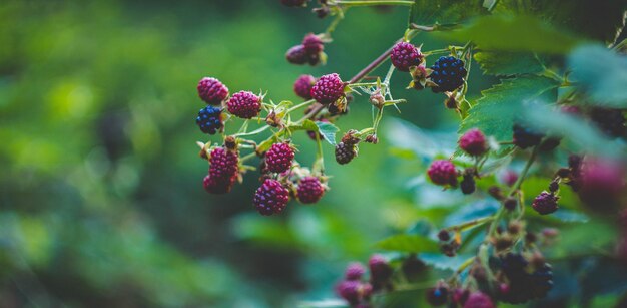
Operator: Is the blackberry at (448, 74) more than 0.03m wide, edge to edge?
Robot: No.
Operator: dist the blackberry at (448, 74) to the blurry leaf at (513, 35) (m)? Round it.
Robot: 0.09m.
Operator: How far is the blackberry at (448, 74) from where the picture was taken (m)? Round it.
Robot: 0.35m.
